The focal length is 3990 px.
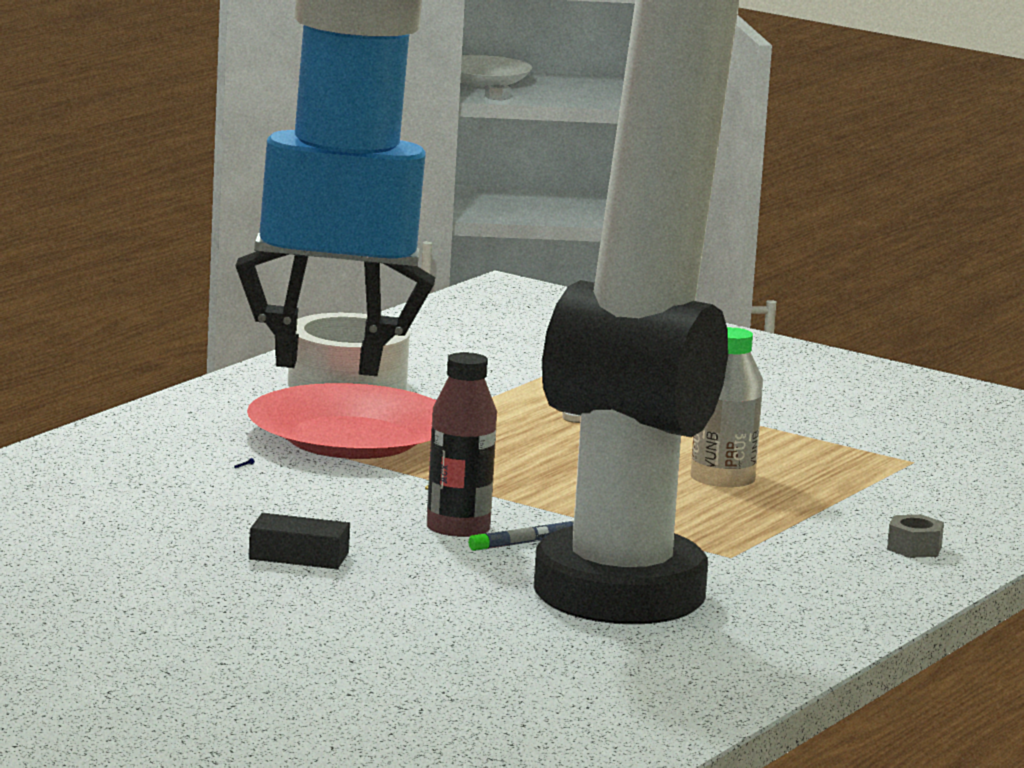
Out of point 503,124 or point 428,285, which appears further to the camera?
point 503,124

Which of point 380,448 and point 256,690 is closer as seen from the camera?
point 256,690

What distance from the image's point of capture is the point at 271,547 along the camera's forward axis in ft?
9.447

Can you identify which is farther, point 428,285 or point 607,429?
point 607,429

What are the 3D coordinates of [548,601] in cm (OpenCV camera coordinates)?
(2.6, 15.4, 282.2)

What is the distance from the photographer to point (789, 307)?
5.967m

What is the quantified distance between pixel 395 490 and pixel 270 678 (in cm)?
41.1

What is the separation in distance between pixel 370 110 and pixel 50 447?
2.878ft

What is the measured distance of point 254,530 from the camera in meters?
2.878

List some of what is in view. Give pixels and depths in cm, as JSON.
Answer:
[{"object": "nut", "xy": [915, 536], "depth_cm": 296.7}, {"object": "plate", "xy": [346, 419], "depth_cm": 320.3}]

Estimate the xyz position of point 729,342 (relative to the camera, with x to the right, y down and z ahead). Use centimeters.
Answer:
(16.8, -3.2, 308.2)

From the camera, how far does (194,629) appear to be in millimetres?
2744

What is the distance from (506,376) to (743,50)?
1099mm

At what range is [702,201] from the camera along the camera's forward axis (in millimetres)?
2771

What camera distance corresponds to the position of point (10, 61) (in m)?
7.242

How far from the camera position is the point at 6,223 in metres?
6.171

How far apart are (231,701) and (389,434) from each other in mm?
582

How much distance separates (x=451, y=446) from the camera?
9.645 ft
